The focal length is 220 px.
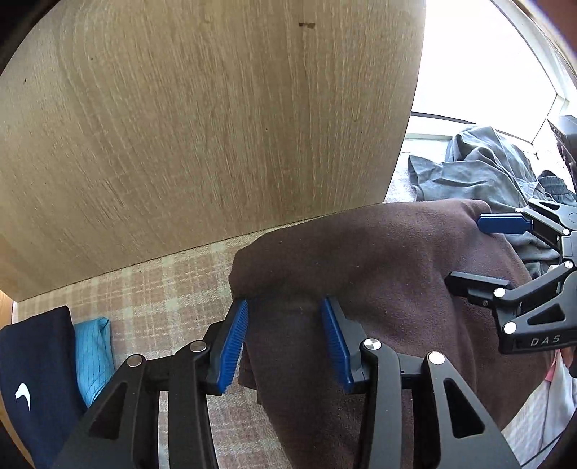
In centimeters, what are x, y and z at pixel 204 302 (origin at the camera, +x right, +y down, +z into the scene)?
(-6.1, 4.3, 15.4)

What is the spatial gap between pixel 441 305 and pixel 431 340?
0.077 ft

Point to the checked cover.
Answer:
(162, 288)

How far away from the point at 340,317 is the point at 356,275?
31 millimetres

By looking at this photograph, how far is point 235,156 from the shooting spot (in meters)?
0.120

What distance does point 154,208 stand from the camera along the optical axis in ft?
0.424

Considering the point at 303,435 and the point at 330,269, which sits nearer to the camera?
the point at 303,435

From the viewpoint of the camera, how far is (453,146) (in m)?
0.219

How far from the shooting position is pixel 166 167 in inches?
4.34

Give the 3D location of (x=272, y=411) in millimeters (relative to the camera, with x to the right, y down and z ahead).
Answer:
(-7, 86, 91)

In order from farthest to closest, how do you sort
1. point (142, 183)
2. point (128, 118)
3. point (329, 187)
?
1. point (329, 187)
2. point (142, 183)
3. point (128, 118)

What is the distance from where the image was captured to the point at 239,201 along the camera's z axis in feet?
0.489

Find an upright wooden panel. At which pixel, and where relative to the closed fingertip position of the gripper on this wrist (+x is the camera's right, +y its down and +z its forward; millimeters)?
(216,126), offset (-36, -96, -29)

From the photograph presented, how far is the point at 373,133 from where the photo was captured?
0.130 meters

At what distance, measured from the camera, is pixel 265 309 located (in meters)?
0.115

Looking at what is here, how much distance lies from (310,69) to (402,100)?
2.76 inches

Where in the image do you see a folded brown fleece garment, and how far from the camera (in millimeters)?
(379,260), 118 millimeters

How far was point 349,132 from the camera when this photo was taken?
126 mm

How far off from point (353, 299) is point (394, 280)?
2.6cm
